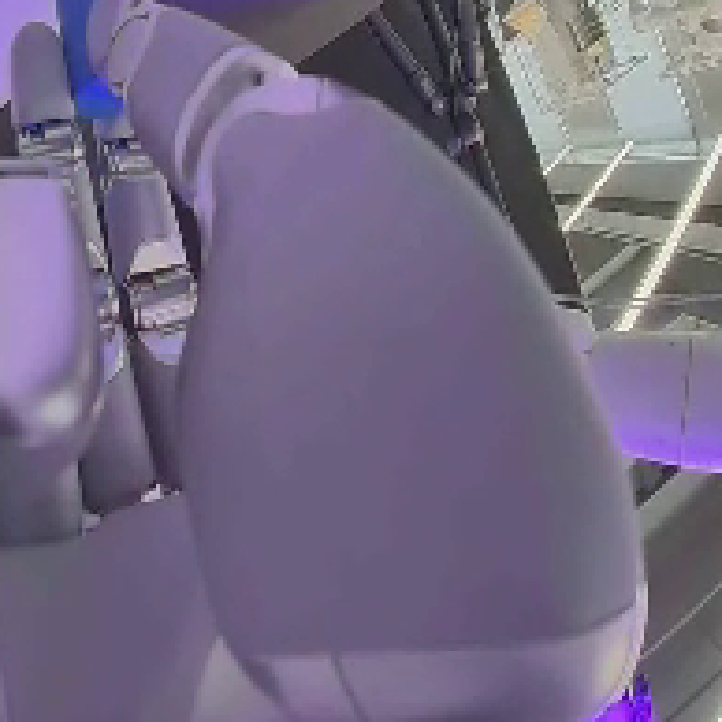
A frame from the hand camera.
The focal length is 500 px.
**Question:** the depth at the spot at (496, 120), in millimetres? Return JSON.
**Answer:** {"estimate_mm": 1265}

**Question:** the depth at the spot at (359, 76), in millimetres? Return JSON.
**Answer:** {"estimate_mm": 626}

**Question:** the depth at the spot at (441, 16), in millimetres? Return JSON.
**Answer:** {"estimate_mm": 645}

**Question:** the depth at the spot at (470, 87), in millimetres? Return JSON.
**Answer:** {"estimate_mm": 633}

**Question:** Next, the distance between the spot at (496, 120) and the spot at (359, 76). (in millimetres) Return JSON.
**Answer:** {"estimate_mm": 762}

**Question:** what's the real distance the spot at (441, 16) to the spot at (470, 87)
(in millimetres) Return JSON.
**Answer:** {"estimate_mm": 101}

